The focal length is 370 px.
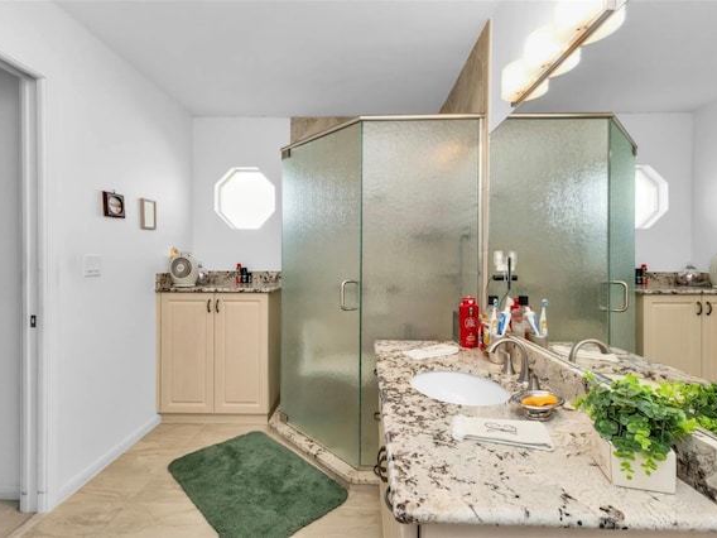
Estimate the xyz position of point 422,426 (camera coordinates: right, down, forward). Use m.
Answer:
(0.15, 0.38, 0.91)

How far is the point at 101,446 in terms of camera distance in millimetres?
2071

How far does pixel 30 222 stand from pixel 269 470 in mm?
1731

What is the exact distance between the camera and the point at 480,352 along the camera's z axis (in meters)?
1.64

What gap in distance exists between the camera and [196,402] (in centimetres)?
266

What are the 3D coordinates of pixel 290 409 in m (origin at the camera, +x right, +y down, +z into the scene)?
(-0.46, 0.95, 2.51)

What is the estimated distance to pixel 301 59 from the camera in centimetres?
224

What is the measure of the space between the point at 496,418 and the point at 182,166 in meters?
2.93

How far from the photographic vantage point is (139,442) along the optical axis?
2387 mm

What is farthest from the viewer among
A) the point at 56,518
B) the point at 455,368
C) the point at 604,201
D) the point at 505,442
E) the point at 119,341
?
the point at 119,341

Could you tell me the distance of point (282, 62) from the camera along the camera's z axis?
2.27 metres

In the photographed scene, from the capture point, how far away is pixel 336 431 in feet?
7.04

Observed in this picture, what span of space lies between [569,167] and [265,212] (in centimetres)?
252

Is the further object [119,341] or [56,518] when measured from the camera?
[119,341]

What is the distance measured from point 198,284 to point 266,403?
112cm

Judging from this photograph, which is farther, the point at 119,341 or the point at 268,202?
the point at 268,202

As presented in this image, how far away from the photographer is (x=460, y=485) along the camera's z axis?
0.68 metres

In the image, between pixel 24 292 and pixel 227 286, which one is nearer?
pixel 24 292

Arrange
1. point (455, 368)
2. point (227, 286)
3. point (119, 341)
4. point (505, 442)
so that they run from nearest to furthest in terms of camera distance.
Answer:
point (505, 442), point (455, 368), point (119, 341), point (227, 286)

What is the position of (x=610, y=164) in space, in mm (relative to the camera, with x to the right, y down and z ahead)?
(685, -284, 1043)

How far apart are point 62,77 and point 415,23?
177 centimetres

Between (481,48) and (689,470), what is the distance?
2.01m

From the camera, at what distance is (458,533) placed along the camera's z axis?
2.14ft
